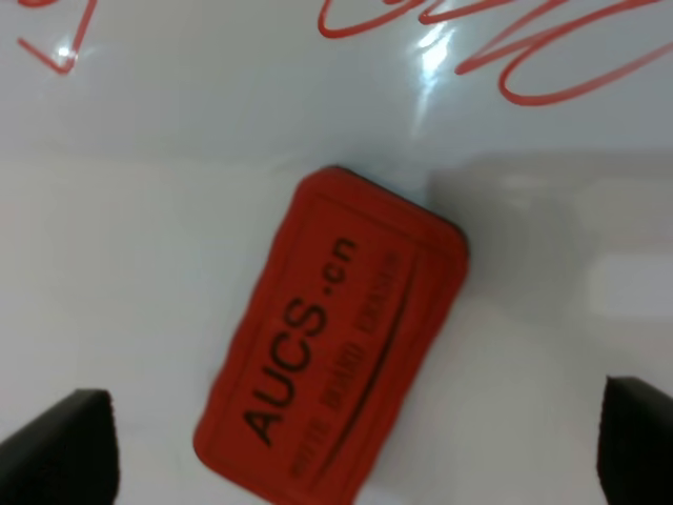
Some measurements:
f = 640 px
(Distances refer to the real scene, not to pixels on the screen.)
Point [113, 72] to point [556, 102], how far?
14.7 cm.
Which is nearest the camera out of point [498, 473] and point [541, 23]?
Point [541, 23].
distance camera point [113, 72]
21.8 cm.
How far back from the lens is point [406, 166]?
21.5 cm.
Estimate the distance between the camera and point [556, 102].
20.6 cm.
Is distance camera to point [362, 264] smaller than 50 cm? Answer yes or no.
Yes.
Find the depth of point [396, 322].
20.7 cm.
